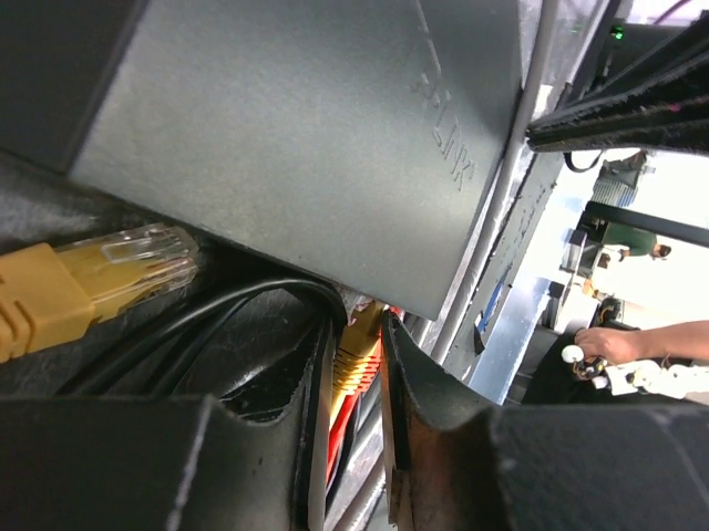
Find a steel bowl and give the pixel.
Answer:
No steel bowl in view, so I can't say.
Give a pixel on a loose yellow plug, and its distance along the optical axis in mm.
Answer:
(x=100, y=277), 69 mm
